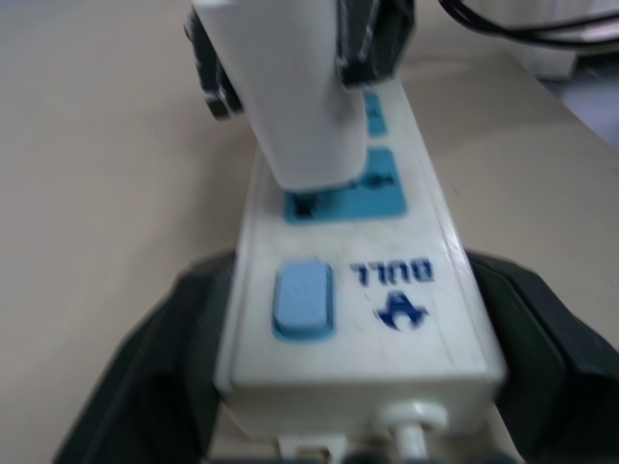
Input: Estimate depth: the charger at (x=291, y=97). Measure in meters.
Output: 0.071 meters
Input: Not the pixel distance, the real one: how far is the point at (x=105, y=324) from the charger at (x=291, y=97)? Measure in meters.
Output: 0.101 meters
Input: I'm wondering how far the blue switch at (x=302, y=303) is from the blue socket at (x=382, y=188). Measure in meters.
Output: 0.045 meters
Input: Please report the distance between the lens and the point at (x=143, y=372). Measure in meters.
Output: 0.062 meters
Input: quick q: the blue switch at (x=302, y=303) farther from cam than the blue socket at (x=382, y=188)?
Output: No
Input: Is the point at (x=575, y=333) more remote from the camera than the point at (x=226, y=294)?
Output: No
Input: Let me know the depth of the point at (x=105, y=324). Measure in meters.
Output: 0.125 meters
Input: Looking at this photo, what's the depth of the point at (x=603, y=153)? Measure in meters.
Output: 0.160 meters
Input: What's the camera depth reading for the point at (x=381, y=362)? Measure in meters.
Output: 0.073 meters
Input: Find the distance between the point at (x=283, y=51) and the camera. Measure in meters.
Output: 0.065 meters
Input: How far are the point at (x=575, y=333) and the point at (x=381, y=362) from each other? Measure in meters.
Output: 0.033 meters
